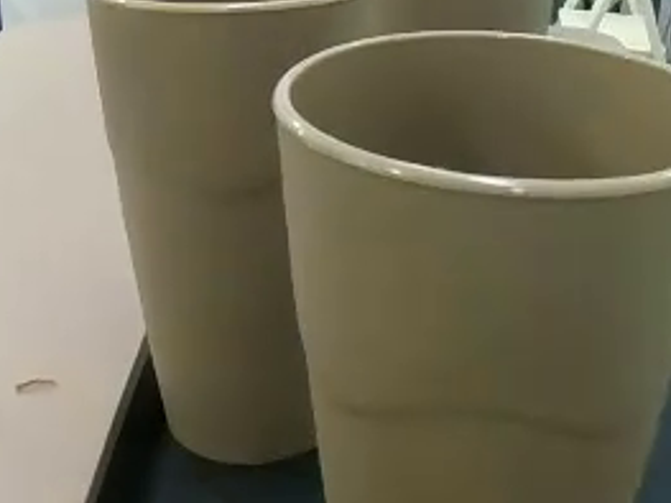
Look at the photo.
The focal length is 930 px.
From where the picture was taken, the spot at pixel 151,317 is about 30 cm away.
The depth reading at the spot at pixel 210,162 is 25 cm.
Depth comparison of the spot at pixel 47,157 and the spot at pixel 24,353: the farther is the spot at pixel 47,157.
